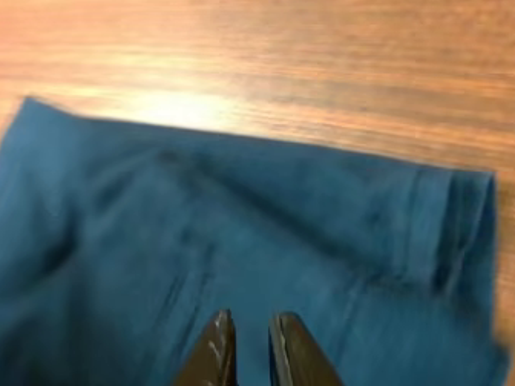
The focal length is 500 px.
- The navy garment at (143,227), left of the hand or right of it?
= left
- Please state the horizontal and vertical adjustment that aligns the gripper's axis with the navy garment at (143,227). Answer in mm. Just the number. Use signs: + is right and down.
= (-52, 46)
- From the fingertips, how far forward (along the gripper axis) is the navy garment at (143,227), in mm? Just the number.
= 107
